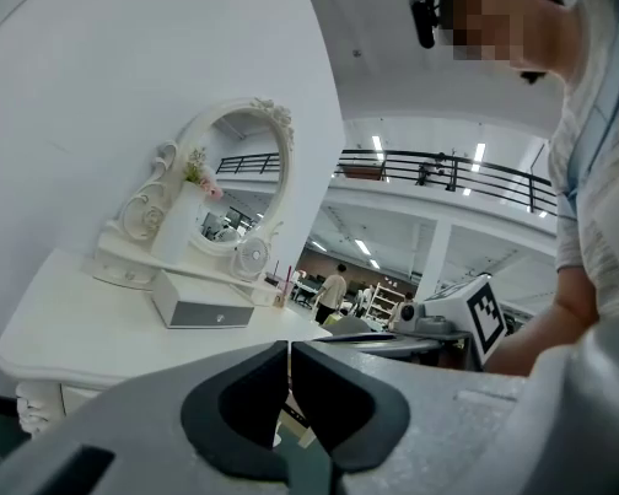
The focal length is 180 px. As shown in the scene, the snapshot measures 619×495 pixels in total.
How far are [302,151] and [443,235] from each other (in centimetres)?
253.3

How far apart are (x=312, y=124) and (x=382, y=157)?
345.6cm

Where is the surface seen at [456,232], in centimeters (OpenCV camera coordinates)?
(239.8, -25.0, 265.9)

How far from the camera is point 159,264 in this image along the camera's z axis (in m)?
0.395

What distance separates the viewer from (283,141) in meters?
0.811

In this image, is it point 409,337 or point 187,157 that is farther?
point 187,157

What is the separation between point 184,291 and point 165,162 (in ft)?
1.311

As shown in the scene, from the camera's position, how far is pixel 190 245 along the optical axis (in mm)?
574

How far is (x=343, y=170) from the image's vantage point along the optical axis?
3.806 meters

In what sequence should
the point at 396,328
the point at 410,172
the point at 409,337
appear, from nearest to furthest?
the point at 409,337 < the point at 396,328 < the point at 410,172

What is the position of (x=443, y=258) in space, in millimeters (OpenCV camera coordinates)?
(1902, 144, 2358)

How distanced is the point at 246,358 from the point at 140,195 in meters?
0.596

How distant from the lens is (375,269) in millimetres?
5448

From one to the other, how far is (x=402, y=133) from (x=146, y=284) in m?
5.596

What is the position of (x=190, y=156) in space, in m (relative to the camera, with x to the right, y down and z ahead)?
(-0.326, -0.260, 0.430)

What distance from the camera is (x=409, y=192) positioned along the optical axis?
2.836 m

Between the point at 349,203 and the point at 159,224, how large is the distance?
129.85 inches

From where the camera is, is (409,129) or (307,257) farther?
(307,257)

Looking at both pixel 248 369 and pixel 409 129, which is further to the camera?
pixel 409 129

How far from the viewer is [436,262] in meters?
2.395

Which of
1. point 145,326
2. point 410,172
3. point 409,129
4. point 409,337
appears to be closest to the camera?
point 409,337

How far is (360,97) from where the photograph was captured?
3928 millimetres

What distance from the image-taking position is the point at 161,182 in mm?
444
